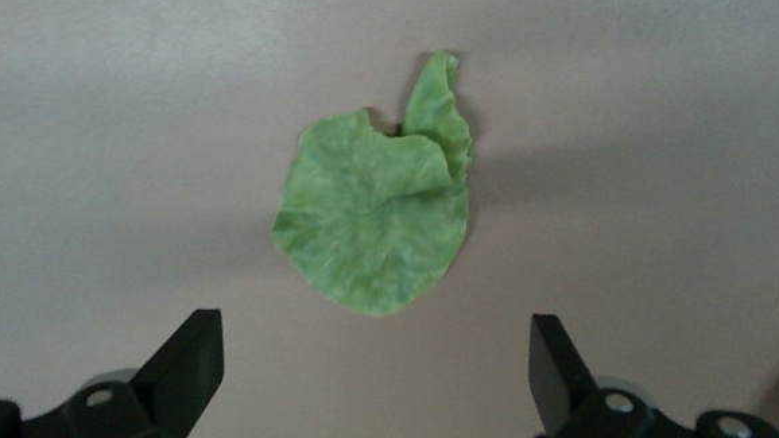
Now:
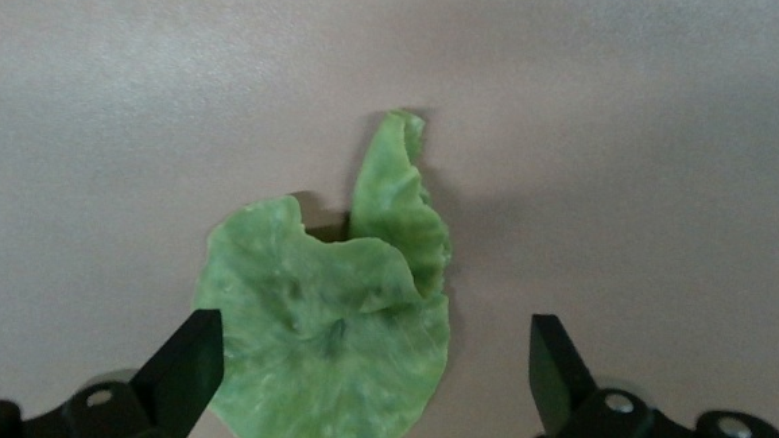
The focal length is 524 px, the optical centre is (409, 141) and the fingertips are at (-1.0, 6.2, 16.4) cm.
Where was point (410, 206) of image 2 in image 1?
[446, 118]
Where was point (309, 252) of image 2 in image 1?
[373, 147]
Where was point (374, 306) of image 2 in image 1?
[417, 188]
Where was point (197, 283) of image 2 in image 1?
[289, 170]
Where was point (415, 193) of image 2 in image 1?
[451, 109]
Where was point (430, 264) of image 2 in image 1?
[458, 161]
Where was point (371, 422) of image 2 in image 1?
[408, 277]
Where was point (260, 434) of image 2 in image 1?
[328, 283]
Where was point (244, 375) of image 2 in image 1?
[318, 240]
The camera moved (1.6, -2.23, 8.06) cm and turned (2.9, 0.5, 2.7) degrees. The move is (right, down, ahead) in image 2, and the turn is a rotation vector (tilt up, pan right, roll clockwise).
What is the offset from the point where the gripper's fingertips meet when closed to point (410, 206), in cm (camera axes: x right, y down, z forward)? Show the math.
Match in image 1: (446, 118)
Lens distortion: small
With the camera's turn undone = (446, 118) rotated by (-2.9, -0.5, -2.7) degrees = (441, 143)
Disparity in y = 143 - 206 = -63 px
Pixels from centre = 143 - 141 = 2 px
Depth = (focal length · move down - pixels from centre · move ahead) / disparity = (524 · (-2.23) - 2 · 8.06) / (-63) = (-1168.52 - 16.12) / (-63) = -1184.64 / (-63) = 18.8 cm
Right of the camera = (x - centre x) · depth / focal length = (410 - 409) · 18.8 / 524 = 0.0 cm
Down from the camera = (y - centre y) · depth / focal length = (206 - 141) · 18.8 / 524 = 2.3 cm
From the fingertips = (right, down, depth) - fingertips = (0.0, 2.3, 18.8) - (-1.0, 6.2, 16.4) = (1.0, -3.9, 2.4) cm
Would closing now pinch that exact spot? no
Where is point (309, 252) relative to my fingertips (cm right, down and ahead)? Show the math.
Match in image 1: (373, 147)
Lens distortion: small
With the camera's turn undone = (373, 147) rotated by (-2.9, -0.5, -2.7) degrees = (369, 175)
Disparity in y = 175 - 252 = -77 px
Pixels from centre = 175 - 141 = 34 px
Depth = (focal length · move down - pixels from centre · move ahead) / disparity = (524 · (-2.23) - 34 · 8.06) / (-77) = (-1168.52 - 274.04) / (-77) = -1442.56 / (-77) = 18.7 cm
Right of the camera = (x - centre x) · depth / focal length = (309 - 409) · 18.7 / 524 = -3.6 cm
Down from the camera = (y - centre y) · depth / focal length = (252 - 141) · 18.7 / 524 = 4.0 cm
From the fingertips = (right, down, depth) - fingertips = (-3.6, 4.0, 18.7) - (-1.0, 6.2, 16.4) = (-2.6, -2.2, 2.3) cm
Would closing now pinch that exact spot? no
